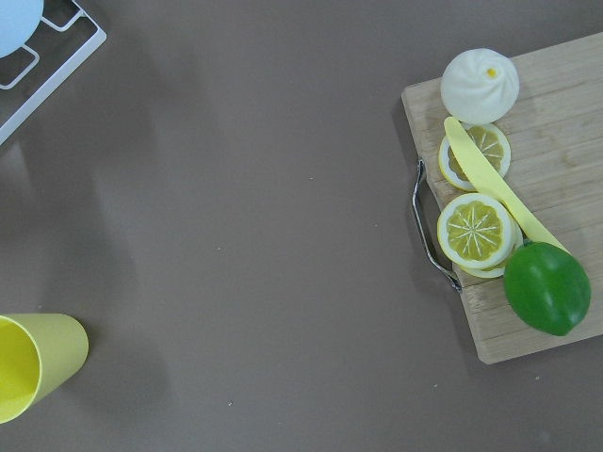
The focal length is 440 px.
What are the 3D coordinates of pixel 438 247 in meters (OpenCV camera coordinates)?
(0.118, 0.016, 0.378)

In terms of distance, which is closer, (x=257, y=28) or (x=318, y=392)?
(x=318, y=392)

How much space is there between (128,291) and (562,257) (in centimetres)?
35.3

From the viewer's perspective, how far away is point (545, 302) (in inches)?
12.38

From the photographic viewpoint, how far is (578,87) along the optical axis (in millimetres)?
368

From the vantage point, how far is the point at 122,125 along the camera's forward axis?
0.401 meters

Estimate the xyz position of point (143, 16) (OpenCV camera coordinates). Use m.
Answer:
(-0.147, -0.198, 0.408)

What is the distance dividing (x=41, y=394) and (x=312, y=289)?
22.0 centimetres

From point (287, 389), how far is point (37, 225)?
0.887ft

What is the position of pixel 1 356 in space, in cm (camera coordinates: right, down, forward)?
(-25.1, 10.7, 36.3)

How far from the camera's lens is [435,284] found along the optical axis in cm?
37.6

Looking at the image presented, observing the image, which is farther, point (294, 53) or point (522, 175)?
point (294, 53)

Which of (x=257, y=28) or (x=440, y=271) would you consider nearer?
(x=440, y=271)

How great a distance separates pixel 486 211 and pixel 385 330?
5.08 inches

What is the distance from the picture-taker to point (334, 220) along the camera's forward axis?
385 millimetres

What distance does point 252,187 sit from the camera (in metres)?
0.391

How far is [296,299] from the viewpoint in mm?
382

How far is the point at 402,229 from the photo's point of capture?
0.381 metres

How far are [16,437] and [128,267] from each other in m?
0.181

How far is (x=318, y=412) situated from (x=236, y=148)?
0.242 m

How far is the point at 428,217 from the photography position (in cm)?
38.1
